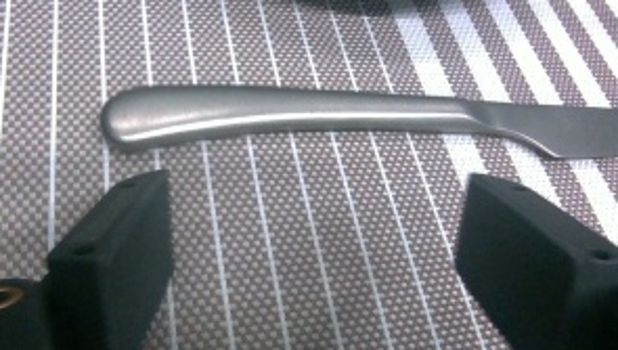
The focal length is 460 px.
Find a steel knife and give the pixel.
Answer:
[355,120]

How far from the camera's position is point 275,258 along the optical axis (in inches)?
4.49

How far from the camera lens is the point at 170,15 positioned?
0.143 meters

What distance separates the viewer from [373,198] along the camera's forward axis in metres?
0.131

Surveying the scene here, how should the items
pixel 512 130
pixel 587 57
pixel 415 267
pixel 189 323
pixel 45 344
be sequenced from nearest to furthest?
pixel 45 344 → pixel 189 323 → pixel 415 267 → pixel 512 130 → pixel 587 57

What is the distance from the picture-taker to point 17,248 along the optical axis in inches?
3.84

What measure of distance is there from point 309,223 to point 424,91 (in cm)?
6.7

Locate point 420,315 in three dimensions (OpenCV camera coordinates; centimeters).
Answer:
(2.8, 3.6, 11.8)

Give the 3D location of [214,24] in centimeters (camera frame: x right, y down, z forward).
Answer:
(-3.1, -4.9, 14.6)

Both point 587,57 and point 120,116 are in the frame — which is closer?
point 120,116

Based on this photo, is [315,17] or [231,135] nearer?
[231,135]

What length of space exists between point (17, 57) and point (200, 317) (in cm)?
8.8

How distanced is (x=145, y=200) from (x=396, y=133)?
0.290 feet

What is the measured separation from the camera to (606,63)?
0.638 ft

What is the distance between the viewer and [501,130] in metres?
0.155

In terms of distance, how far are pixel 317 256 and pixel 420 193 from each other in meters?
0.039

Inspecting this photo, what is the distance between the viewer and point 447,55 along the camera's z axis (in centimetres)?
17.0

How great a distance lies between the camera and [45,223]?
102mm
